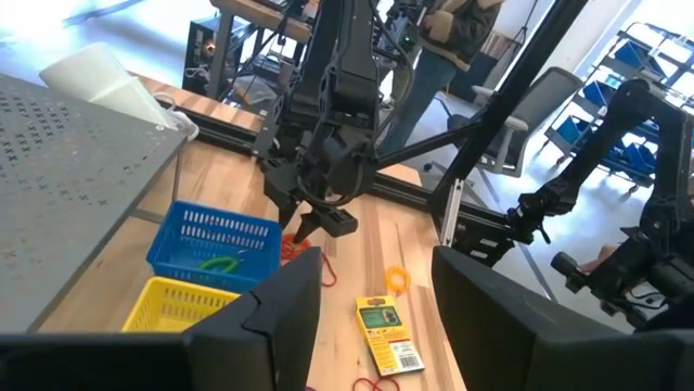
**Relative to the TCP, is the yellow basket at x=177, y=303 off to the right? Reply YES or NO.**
NO.

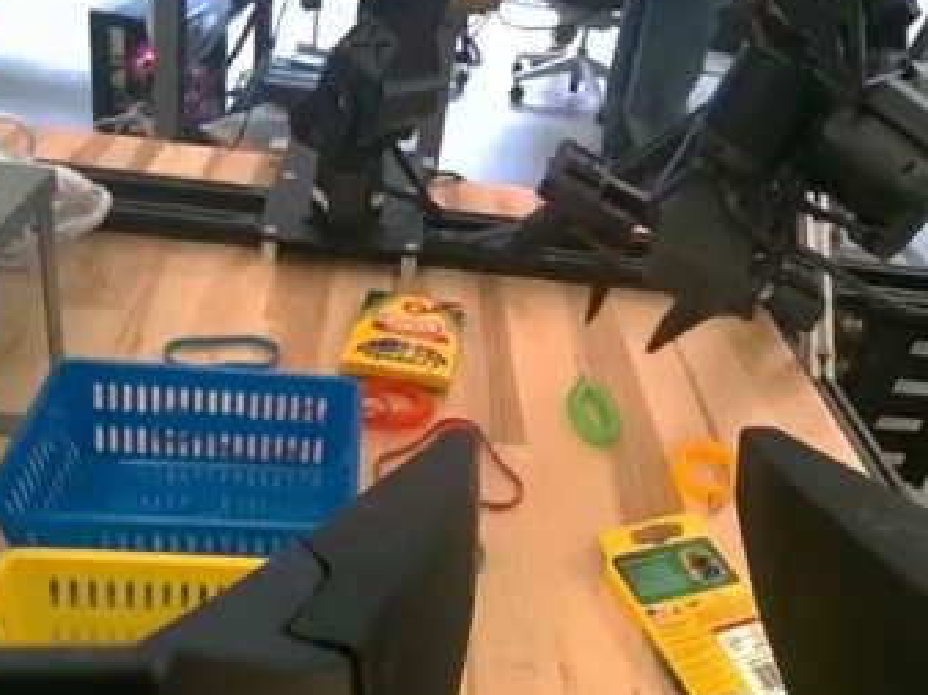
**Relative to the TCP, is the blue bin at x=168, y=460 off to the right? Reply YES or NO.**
NO.

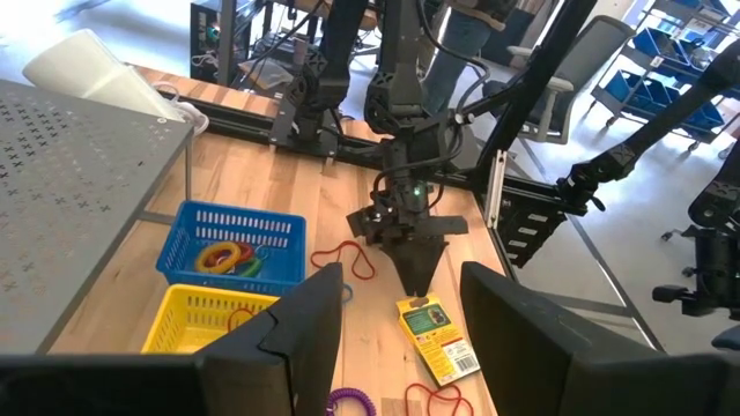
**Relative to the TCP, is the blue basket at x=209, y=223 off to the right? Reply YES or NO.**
NO.

